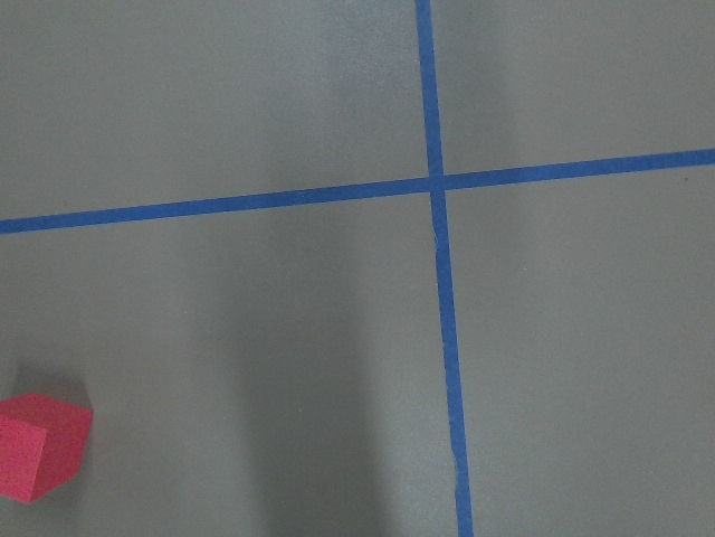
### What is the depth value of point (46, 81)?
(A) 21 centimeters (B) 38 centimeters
B

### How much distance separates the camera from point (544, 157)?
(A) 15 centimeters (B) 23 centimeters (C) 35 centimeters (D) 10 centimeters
C

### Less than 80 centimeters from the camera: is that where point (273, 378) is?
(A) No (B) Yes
B

